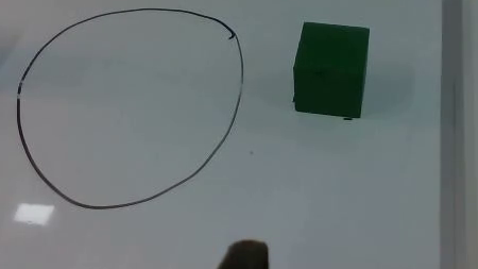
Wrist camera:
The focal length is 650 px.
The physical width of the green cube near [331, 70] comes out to 50mm.
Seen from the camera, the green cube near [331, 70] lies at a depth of 445mm.
